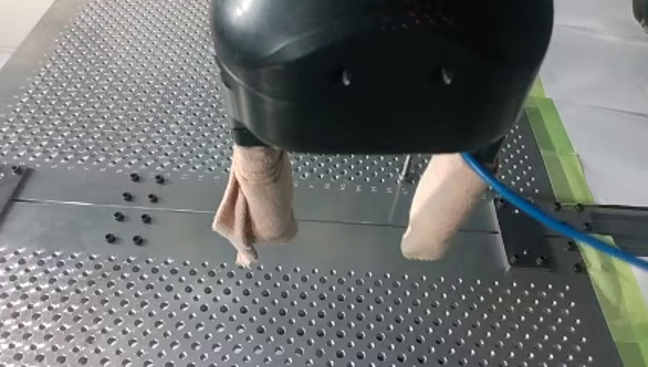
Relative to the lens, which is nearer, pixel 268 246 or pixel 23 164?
pixel 268 246

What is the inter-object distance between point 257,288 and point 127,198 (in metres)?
0.20

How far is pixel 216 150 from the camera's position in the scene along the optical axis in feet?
2.02

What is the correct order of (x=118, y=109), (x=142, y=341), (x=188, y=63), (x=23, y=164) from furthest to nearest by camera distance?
(x=188, y=63) > (x=118, y=109) > (x=23, y=164) > (x=142, y=341)

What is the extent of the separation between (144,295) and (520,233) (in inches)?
16.88

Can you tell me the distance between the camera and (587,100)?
737 mm

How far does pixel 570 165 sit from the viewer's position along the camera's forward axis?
637mm

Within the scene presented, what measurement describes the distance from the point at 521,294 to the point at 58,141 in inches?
23.53

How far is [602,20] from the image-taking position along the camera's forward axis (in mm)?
919

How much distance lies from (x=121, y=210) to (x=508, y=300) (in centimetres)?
44.7

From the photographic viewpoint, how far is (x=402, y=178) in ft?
1.98

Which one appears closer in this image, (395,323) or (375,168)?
(395,323)

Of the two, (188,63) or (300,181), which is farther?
(188,63)

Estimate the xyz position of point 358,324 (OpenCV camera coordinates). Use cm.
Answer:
(3.0, 12.9, 47.3)

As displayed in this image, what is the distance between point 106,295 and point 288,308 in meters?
0.18

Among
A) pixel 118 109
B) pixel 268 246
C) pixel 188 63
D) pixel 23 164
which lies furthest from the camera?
pixel 188 63

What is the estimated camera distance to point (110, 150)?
1.976 feet

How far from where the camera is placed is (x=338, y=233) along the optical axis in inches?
21.36

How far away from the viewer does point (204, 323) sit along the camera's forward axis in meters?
0.46

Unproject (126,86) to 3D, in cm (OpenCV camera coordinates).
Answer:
(-29.7, -16.3, 68.3)

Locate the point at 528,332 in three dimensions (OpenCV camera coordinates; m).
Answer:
(0.204, 0.138, 0.480)

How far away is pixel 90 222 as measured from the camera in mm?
531

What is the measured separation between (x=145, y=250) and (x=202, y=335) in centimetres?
12.4
